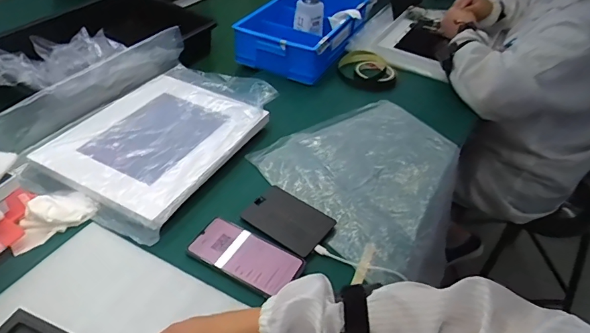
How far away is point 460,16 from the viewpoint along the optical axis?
0.91 meters

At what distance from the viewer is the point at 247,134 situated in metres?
0.71

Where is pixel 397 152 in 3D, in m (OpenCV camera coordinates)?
(0.179, -0.025, 0.744)

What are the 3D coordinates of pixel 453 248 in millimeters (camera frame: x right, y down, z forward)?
(476, 244, 1287)

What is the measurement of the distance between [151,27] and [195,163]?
0.60 m

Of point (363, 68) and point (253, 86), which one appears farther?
point (363, 68)

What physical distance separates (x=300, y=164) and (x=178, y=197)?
8.16 inches

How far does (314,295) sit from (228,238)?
0.23 m

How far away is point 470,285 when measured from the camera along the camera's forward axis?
14.10 inches

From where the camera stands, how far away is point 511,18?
102.9 centimetres

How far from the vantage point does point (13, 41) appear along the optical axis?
2.297 ft

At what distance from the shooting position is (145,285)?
0.52 meters

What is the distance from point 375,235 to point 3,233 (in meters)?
0.48

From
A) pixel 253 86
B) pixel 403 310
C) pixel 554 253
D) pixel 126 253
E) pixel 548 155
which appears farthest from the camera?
pixel 554 253

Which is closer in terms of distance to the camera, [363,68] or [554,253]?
[363,68]

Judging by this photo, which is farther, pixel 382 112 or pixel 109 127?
pixel 382 112

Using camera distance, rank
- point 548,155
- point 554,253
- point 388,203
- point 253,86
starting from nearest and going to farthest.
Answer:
point 388,203, point 253,86, point 548,155, point 554,253

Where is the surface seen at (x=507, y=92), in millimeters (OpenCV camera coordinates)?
(399, -138, 807)

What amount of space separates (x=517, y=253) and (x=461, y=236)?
0.500 ft

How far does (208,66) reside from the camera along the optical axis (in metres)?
1.03

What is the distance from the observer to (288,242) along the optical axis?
585 mm

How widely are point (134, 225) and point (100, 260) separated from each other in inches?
2.36

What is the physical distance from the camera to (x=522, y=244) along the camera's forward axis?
119.1cm
